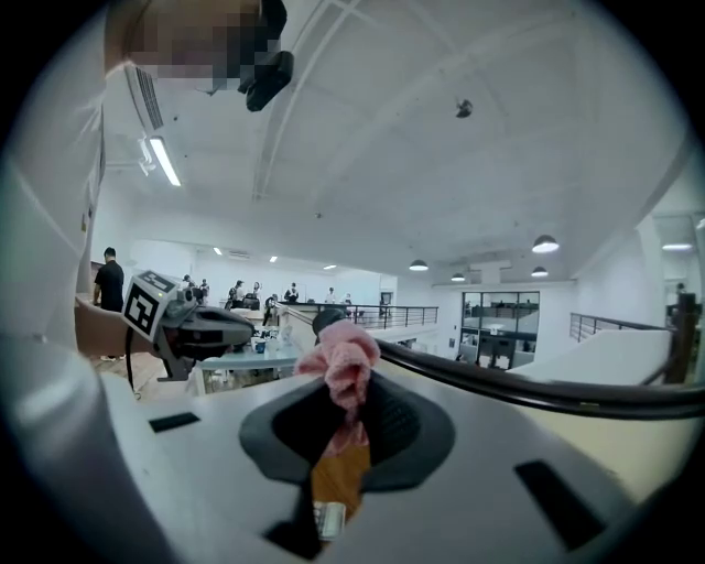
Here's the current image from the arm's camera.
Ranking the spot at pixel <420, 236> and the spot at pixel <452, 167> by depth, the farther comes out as the spot at pixel <420, 236>.
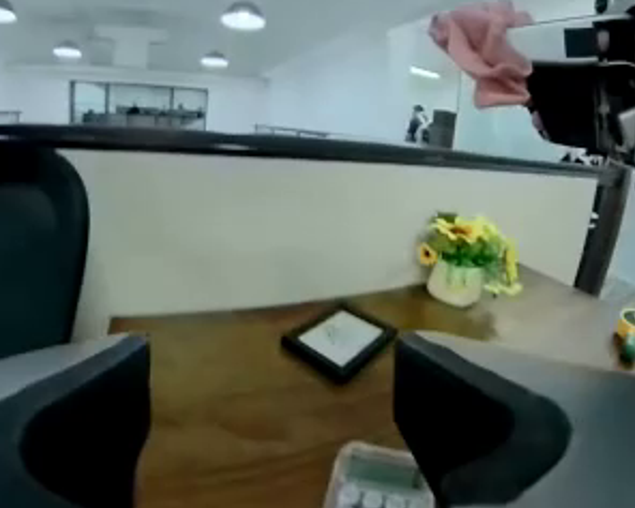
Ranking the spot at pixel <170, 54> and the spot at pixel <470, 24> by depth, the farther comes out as the spot at pixel <170, 54>.
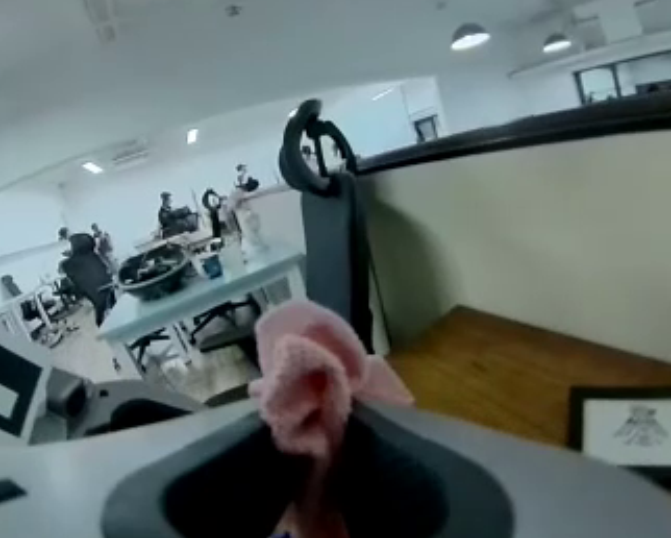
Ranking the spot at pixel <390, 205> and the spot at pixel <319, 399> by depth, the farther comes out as the spot at pixel <390, 205>.
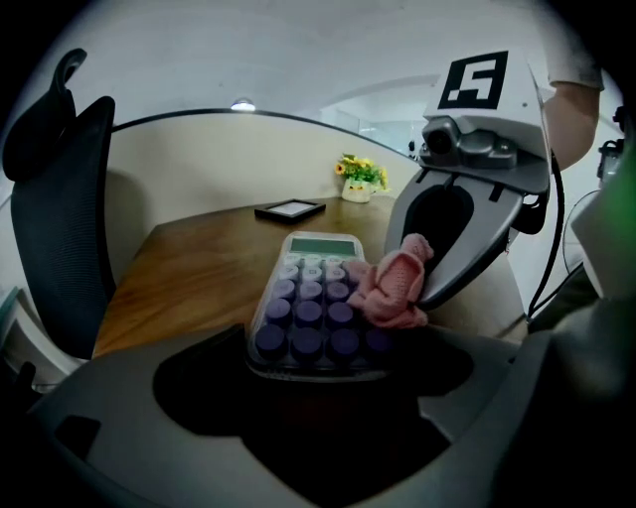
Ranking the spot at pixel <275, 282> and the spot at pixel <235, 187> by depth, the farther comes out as the spot at pixel <235, 187>.
